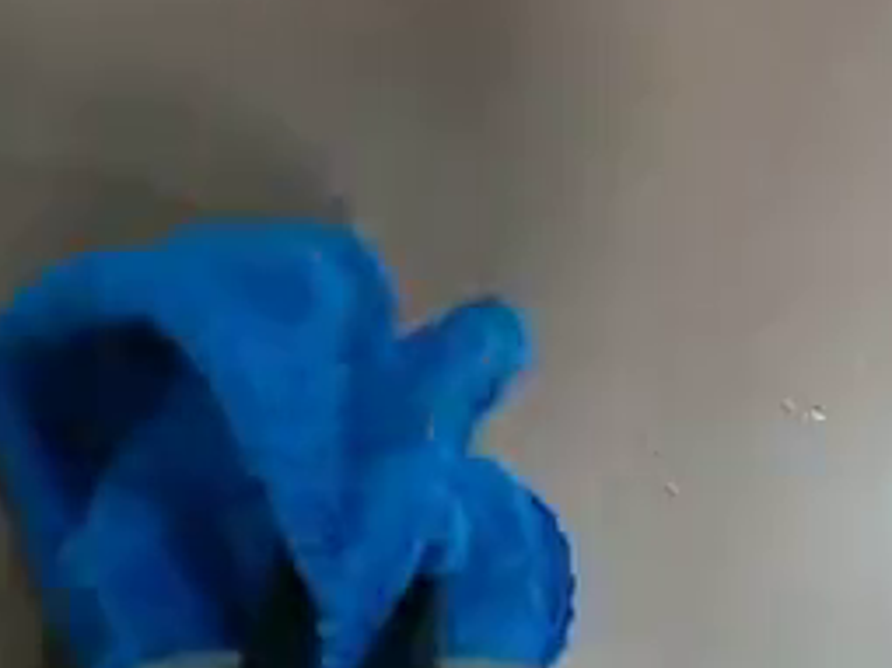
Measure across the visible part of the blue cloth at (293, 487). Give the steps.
True span ≈ 5.6 cm
Edge pixels: (24, 553), (466, 445)
Span in the image = √((466 - 24)² + (553 - 445)²) = 455 px
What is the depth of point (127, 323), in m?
0.155
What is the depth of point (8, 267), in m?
0.203
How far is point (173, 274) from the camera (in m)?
0.151
